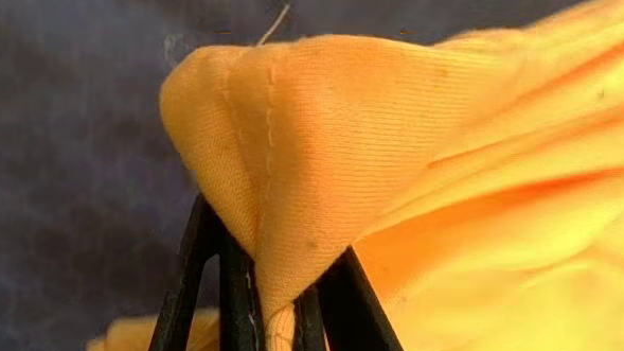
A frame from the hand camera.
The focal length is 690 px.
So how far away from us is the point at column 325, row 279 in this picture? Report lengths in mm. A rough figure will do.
108 mm from the camera.
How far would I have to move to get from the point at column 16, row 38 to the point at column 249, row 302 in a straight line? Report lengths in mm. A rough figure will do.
The distance is about 76 mm.
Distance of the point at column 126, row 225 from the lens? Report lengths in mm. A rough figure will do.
139 mm or so.
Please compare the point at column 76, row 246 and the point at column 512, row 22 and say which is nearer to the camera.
That would be the point at column 76, row 246.
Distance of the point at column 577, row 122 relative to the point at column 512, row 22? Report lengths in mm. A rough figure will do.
Estimated: 50 mm.
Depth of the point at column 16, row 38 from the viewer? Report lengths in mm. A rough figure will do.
Roughly 133 mm.
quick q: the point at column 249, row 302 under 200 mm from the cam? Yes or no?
yes
